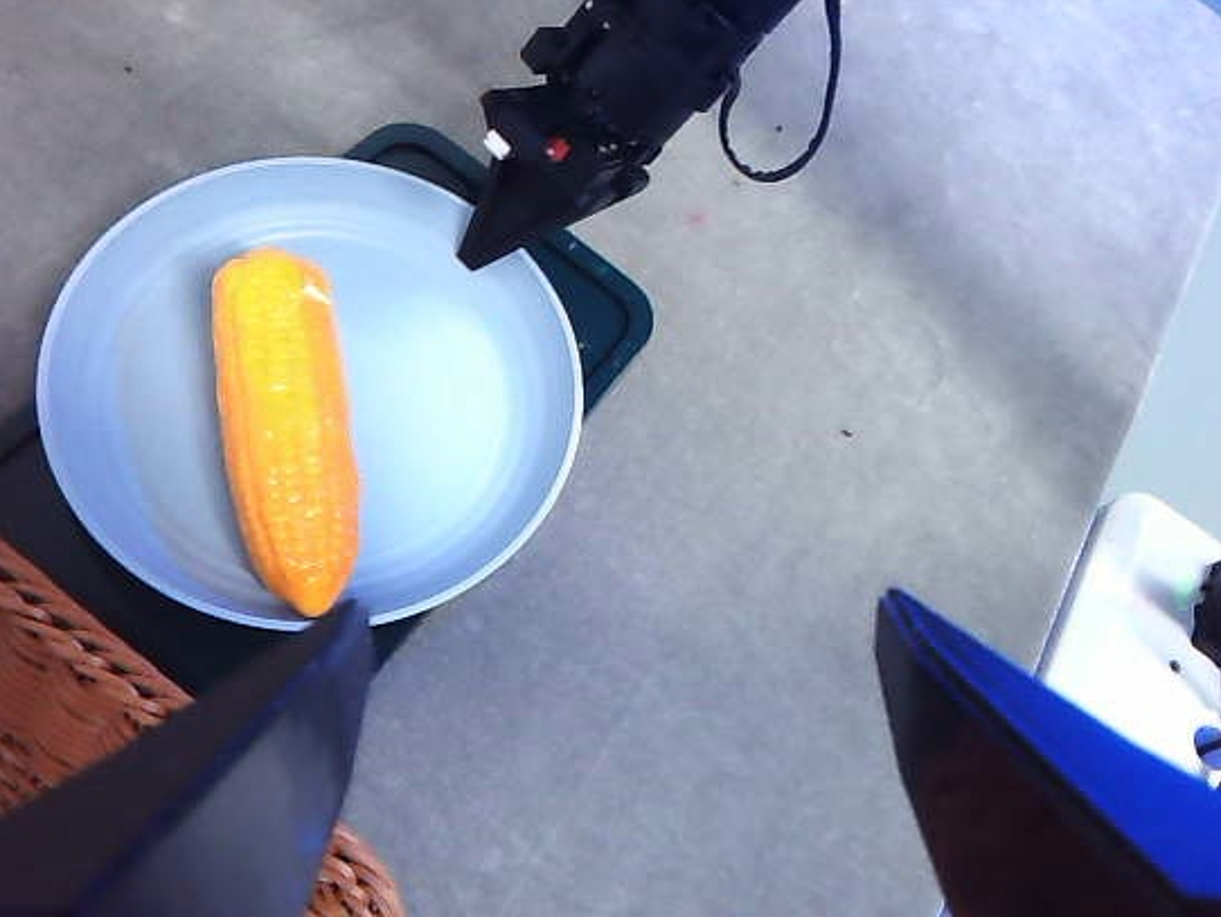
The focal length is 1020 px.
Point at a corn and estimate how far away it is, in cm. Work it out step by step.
Pixel: (282, 399)
Endpoints: (224, 441), (346, 424)
Size in pixels = √((346 - 224)² + (441 - 424)²) = 123 px
Physical size ≈ 4.4 cm
Depth = focal length · physical size / size in pixels = 1020 · 4.4 / 123 = 36.5 cm
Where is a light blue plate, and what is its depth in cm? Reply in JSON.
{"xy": [462, 366], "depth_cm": 45.2}
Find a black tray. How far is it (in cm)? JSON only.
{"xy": [7, 483], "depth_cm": 37.9}
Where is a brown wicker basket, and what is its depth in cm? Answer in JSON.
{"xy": [12, 686], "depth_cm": 32.1}
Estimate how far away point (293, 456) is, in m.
0.380
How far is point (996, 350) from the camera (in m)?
0.558
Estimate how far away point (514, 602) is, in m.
0.416
